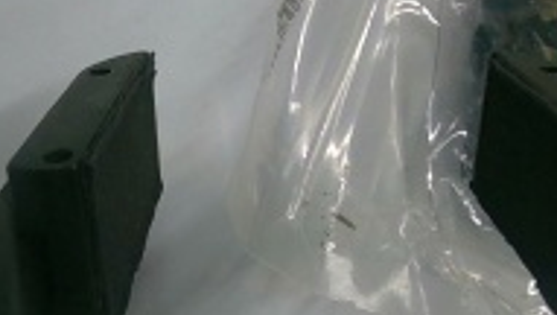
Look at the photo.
Query: How far is the spot at (307, 56) from where the picture was taken?
A) 0.199 m
B) 0.140 m
Result: B
Query: If I'm looking through this camera, how far away is the spot at (535, 88)?
A) 0.091 m
B) 0.064 m
Result: A
Query: For this image, determine the depth of the spot at (406, 59).
A) 0.140 m
B) 1.276 m
C) 0.292 m
D) 0.611 m
Result: A
Query: From the camera's point of view, is the spot at (115, 109) more than 0.2 m away?
A) Yes
B) No
Result: B
Query: Depth to the spot at (123, 144), please.
A) 0.084 m
B) 0.194 m
C) 0.128 m
Result: A
